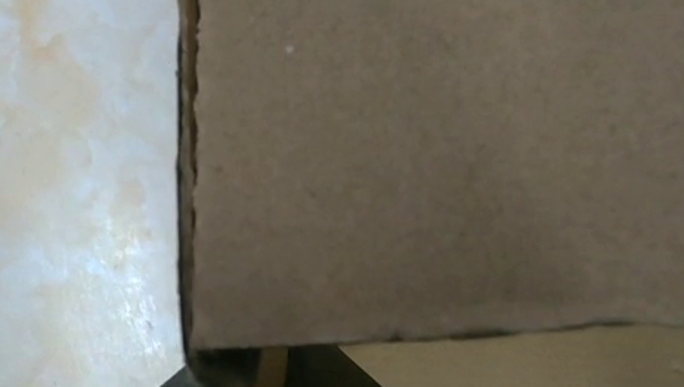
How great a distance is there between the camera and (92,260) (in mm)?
241

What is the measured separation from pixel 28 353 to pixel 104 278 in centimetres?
4.9

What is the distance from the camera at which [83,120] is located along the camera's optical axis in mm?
234

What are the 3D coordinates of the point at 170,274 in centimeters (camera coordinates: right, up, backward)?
(-6.6, -3.1, -24.0)

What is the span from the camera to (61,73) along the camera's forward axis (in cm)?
23.3

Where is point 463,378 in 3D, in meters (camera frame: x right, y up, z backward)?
(0.043, -0.068, -0.234)

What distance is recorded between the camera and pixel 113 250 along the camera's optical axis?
240 mm

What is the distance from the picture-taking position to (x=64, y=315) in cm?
24.5

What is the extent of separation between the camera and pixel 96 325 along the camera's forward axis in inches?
9.62

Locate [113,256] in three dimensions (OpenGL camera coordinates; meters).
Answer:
(-0.090, -0.024, -0.240)

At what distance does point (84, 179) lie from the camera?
237 mm

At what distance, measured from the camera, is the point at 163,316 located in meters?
0.242

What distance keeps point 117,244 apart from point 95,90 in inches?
2.32

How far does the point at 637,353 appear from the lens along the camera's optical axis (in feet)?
0.747
